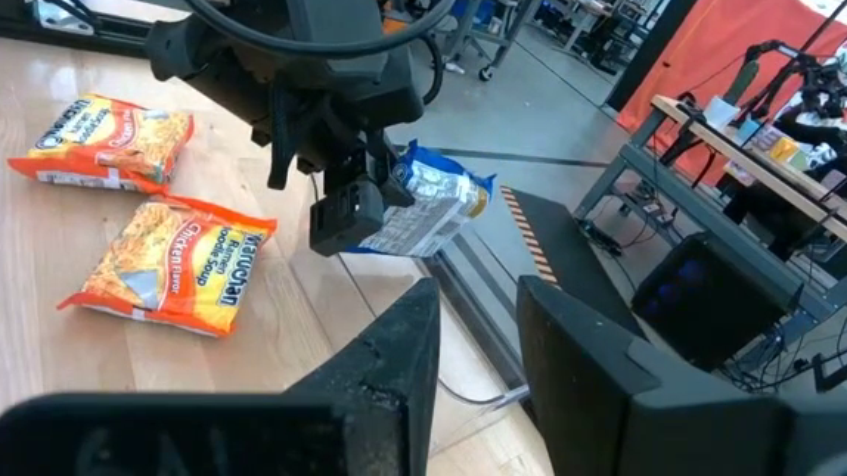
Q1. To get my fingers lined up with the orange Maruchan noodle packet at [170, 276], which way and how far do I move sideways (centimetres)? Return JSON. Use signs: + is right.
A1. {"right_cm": -20.4}

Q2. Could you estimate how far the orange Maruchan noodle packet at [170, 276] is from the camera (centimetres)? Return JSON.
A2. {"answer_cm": 35.2}

